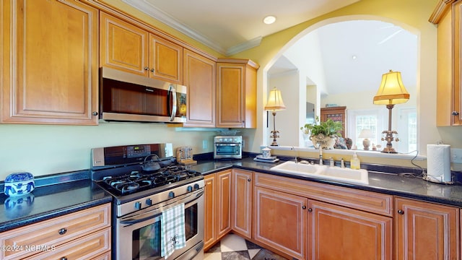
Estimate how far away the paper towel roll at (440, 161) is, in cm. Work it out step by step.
Endpoints: (438, 144), (438, 182)
Physical size ≈ 29.3 cm
Apparent size = 182 - 144 = 38 px
Focal length ≈ 180 px
Distance = focal length * physical size / apparent size = 180 * 29.3 / 38 = 138.8 cm
